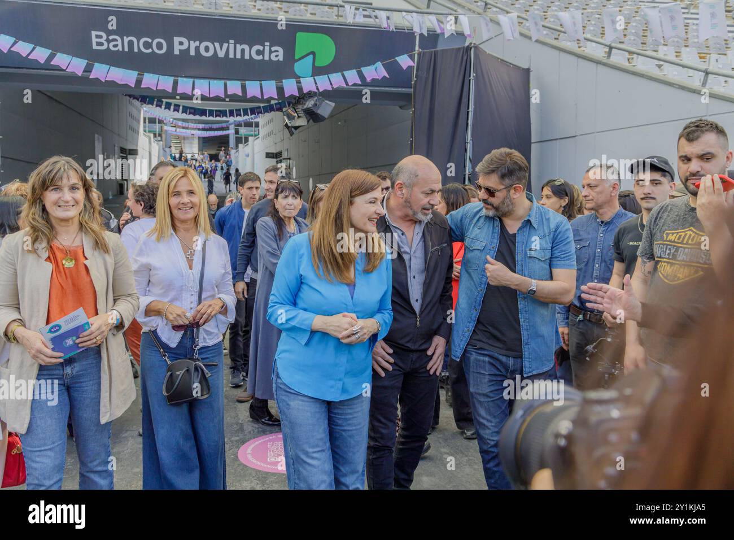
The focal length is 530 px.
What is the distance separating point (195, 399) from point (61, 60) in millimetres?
7757

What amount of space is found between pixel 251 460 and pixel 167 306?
1679 millimetres

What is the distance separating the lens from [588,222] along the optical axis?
4.43 m

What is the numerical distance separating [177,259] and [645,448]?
2823mm

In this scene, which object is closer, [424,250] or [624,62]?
[424,250]

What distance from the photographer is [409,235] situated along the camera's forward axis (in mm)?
3236

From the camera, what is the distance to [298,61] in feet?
31.7

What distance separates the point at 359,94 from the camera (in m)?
10.4

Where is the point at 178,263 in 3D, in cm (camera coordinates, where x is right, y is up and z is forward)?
(-111, 4, 308)

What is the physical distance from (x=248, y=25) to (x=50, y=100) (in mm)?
9145

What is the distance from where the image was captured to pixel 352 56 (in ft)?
32.1

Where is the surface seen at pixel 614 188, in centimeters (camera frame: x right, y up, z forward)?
(201, 66, 427)

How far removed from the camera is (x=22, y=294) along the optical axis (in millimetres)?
2707

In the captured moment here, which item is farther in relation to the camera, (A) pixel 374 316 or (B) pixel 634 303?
(A) pixel 374 316

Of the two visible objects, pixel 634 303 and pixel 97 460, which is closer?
pixel 634 303

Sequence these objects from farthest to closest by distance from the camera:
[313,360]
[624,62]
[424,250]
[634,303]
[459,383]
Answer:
1. [624,62]
2. [459,383]
3. [424,250]
4. [313,360]
5. [634,303]

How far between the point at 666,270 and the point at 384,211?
1563 mm

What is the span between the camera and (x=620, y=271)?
3.78m

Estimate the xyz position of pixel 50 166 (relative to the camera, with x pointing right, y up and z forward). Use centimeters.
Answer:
(-170, 56, 283)

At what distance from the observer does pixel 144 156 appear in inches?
1242

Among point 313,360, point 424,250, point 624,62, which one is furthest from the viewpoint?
point 624,62

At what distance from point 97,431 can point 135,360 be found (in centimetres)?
261

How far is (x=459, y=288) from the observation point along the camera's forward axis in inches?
130
